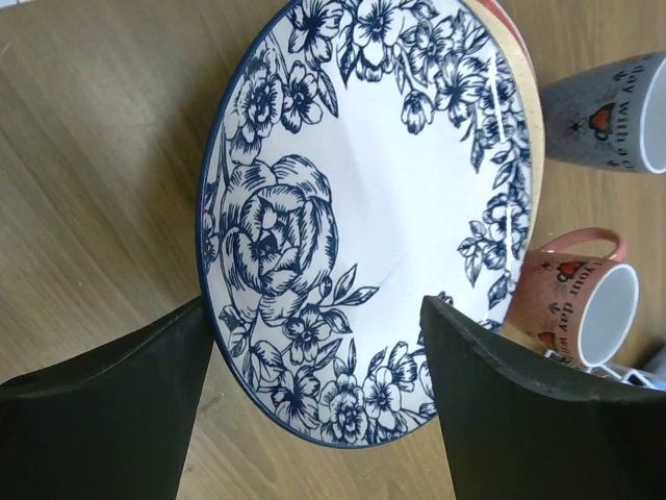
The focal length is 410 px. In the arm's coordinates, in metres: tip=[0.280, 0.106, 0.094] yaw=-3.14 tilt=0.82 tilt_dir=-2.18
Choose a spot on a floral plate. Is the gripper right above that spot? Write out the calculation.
Floral plate: at (366, 174)
Going straight down, the gripper lands at: (288, 288)
Error right in the picture ≈ 0.047 m
Error up in the picture ≈ 0.046 m
Picture right, in the arm's axes = (cos(yaw), sin(yaw)) = (cos(-3.14), sin(-3.14)) = (-1.000, -0.002)
Picture up, in the arm's axes = (-sin(yaw), cos(yaw)) = (0.002, -1.000)
Move = error right × picture right + error up × picture up = 0.047 × (-1.000, -0.002) + 0.046 × (0.002, -1.000) = (-0.047, -0.046) m
New position = tip + move = (0.280, 0.106) + (-0.047, -0.046) = (0.233, 0.060) m
Length of the move = √((-0.047)² + (-0.046)²) = 0.066 m
Lined up (within 0.02 m)? 0.066 ≥ 0.02, so no
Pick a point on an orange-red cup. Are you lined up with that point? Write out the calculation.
Orange-red cup: at (574, 301)
Going straight down, the gripper lands at: (288, 288)
Error right in the picture ≈ 0.174 m
Error up in the picture ≈ -0.030 m
Picture right, in the arm's axes = (cos(yaw), sin(yaw)) = (cos(-3.14), sin(-3.14)) = (-1.000, -0.002)
Picture up, in the arm's axes = (-sin(yaw), cos(yaw)) = (0.002, -1.000)
Move = error right × picture right + error up × picture up = 0.174 × (-1.000, -0.002) + (-0.030) × (0.002, -1.000) = (-0.174, 0.030) m
New position = tip + move = (0.280, 0.106) + (-0.174, 0.030) = (0.106, 0.136) m
Length of the move = √((-0.174)² + 0.030²) = 0.177 m
Lined up (within 0.02 m)? 0.177 ≥ 0.02, so no
